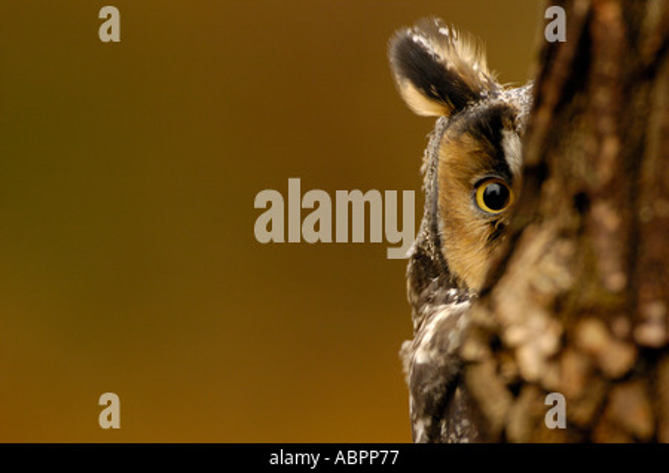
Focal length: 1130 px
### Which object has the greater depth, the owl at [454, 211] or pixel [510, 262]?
The owl at [454, 211]

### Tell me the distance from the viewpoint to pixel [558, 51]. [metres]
Around 0.287 meters

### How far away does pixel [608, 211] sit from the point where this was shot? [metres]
Around 0.282 meters

